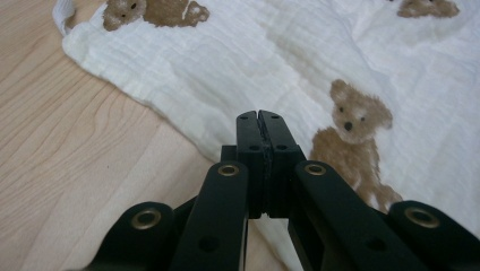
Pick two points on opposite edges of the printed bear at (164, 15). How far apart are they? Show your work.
Actual size ≈ 7.4 cm
Edges: (103, 15), (208, 15)
Size in the image = 208 − 103 = 105 px
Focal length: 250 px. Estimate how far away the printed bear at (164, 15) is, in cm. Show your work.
Distance = focal length × actual size ÷ size in the image = 250 × 7.4 ÷ 105 = 17.6 cm
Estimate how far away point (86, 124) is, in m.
0.142
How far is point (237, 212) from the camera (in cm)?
5.9
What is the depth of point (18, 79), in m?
0.150
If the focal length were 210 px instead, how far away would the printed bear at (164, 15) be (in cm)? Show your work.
Distance = focal length × actual size ÷ size in the image = 210 × 7.4 ÷ 105 = 14.8 cm
